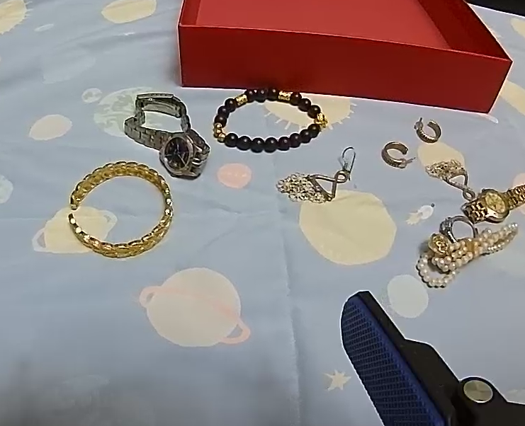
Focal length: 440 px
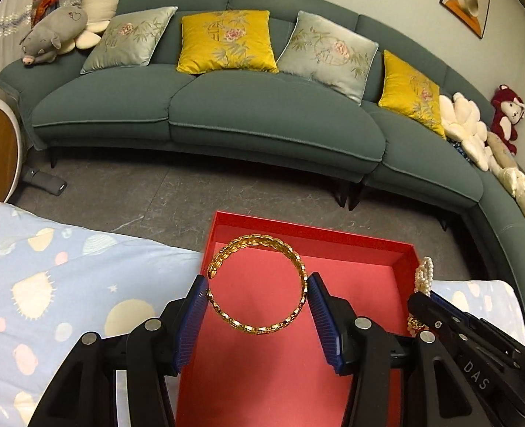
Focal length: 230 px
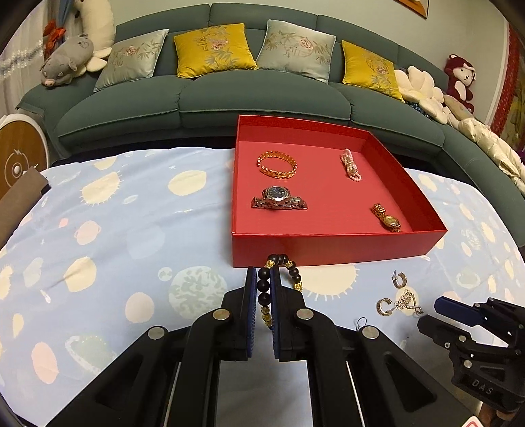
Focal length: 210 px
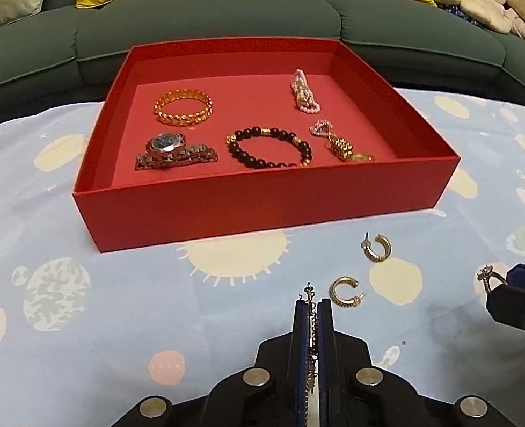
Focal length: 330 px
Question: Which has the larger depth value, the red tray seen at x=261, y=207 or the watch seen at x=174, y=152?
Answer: The watch

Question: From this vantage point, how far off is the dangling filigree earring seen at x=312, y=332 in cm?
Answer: 10.5 centimeters

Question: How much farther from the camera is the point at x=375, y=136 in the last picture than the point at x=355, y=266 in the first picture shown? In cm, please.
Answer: 7.3 centimeters

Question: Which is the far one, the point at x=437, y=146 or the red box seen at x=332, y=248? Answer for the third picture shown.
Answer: The point at x=437, y=146

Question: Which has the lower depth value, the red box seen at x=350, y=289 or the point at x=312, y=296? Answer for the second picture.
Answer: The point at x=312, y=296

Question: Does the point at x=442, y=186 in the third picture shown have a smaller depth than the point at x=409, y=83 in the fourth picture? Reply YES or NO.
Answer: YES

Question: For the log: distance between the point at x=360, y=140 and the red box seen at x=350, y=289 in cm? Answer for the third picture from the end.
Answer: 57.0 centimeters

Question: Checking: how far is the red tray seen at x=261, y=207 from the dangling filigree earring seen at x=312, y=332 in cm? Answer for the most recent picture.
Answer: 9.7 centimeters

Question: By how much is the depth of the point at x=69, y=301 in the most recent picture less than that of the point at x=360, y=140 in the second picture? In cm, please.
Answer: 49.3 centimeters

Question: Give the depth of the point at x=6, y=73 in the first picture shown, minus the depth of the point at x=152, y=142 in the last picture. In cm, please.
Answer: 5.5 centimeters

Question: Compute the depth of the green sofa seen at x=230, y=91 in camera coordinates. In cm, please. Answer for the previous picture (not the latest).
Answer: 70.8 centimeters

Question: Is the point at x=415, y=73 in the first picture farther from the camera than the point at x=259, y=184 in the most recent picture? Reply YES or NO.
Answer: YES

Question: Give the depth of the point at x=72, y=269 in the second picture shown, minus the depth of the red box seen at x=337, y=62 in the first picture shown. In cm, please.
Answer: -9.4 centimeters

